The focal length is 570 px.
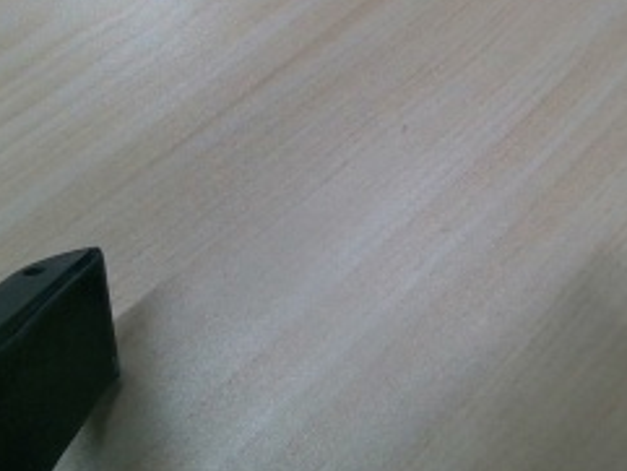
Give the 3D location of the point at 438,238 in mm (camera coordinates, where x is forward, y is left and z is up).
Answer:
(109, -24, 0)

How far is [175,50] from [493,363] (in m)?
0.097

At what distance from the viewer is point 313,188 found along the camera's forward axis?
4.50 inches

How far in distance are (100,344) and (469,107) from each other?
3.46 inches

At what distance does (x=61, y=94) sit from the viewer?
12.6cm

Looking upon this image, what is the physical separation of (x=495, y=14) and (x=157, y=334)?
0.350 ft

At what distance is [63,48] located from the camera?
13.3 cm

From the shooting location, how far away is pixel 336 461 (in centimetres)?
9.1

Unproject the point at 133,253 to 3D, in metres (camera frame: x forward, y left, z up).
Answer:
(0.109, 0.034, -0.003)

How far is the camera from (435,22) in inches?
5.29

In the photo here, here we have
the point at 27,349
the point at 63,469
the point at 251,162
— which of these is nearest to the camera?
the point at 27,349

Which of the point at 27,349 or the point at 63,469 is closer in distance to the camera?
the point at 27,349

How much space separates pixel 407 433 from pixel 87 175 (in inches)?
3.15

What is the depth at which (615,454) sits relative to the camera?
0.297 ft

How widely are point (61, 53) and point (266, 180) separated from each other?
2.38 inches

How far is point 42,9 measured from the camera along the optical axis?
0.455ft

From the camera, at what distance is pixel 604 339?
0.099 metres

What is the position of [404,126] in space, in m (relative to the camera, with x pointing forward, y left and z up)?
(0.121, -0.020, 0.023)

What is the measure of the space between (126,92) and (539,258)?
0.094 metres

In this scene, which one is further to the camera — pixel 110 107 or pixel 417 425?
pixel 110 107

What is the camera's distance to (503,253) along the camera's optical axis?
107 mm

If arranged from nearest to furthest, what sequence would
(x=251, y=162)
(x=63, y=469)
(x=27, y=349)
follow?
(x=27, y=349)
(x=63, y=469)
(x=251, y=162)

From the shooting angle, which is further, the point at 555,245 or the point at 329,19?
the point at 329,19
